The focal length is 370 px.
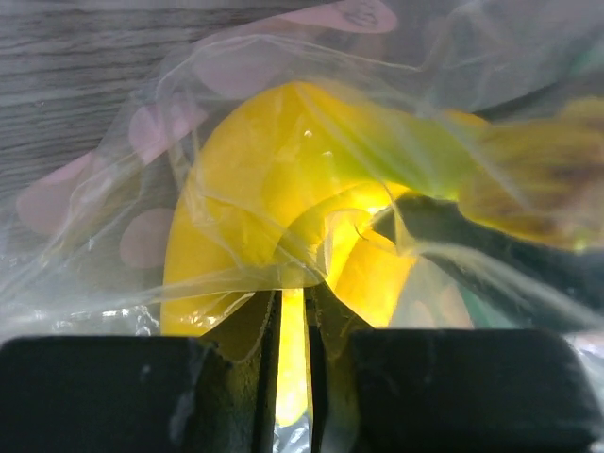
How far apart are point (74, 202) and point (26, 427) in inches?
4.12

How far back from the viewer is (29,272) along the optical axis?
0.397 ft

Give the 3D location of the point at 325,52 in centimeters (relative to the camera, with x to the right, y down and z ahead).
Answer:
(0.8, -6.6, 13.8)

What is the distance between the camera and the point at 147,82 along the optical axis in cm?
11.1

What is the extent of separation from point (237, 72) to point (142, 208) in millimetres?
57

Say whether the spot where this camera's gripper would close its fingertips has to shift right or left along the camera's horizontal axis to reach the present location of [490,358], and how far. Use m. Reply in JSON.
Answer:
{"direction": "right", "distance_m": 0.020}

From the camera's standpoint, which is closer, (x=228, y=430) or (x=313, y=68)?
(x=228, y=430)

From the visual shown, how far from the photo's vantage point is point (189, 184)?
0.130 meters

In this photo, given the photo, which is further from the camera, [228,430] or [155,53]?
[155,53]

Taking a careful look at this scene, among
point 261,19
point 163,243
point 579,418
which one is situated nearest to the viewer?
point 579,418

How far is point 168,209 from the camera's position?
0.133 m

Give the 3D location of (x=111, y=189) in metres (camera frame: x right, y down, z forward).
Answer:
(-0.063, -0.013, 0.121)

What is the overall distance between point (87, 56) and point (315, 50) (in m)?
0.075

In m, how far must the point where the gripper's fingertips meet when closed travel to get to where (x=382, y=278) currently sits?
0.041

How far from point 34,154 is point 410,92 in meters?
0.148

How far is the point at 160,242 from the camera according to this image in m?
0.138

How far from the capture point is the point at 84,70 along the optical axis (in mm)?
100

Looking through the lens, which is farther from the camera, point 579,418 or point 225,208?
point 225,208

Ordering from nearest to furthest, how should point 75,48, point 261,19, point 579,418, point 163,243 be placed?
point 579,418 → point 75,48 → point 261,19 → point 163,243

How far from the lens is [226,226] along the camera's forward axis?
0.132 m

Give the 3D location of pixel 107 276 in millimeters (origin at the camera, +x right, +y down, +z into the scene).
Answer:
(-72, 18, 135)

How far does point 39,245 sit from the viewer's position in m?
0.118

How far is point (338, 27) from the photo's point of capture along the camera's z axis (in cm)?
13.5

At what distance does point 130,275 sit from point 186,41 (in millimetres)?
85

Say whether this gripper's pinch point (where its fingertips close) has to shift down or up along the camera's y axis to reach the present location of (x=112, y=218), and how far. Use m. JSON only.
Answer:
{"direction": "up", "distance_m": 0.022}

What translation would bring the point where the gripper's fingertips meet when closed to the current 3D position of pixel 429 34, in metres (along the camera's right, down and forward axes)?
(0.058, -0.102, 0.010)

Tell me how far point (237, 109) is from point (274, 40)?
26 mm
